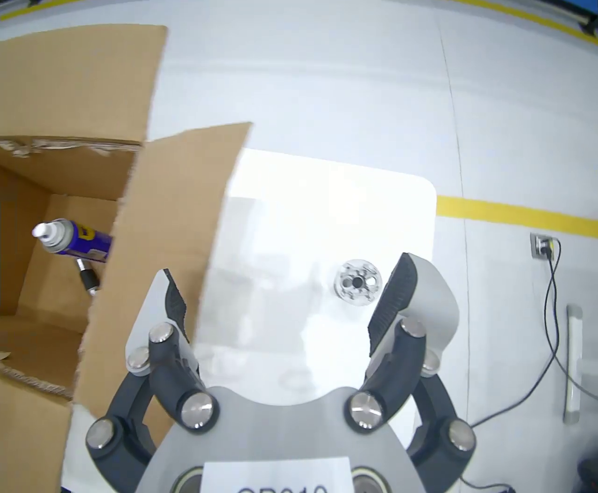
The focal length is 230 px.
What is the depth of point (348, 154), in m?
1.05
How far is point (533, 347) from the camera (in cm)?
80.0
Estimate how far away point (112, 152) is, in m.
0.22
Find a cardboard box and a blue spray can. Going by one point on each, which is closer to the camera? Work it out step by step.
Cardboard box: pixel (75, 89), depth ≈ 21.0 cm
Blue spray can: pixel (63, 236), depth ≈ 26.5 cm
Depths: 21.0 < 26.5
Closer: cardboard box
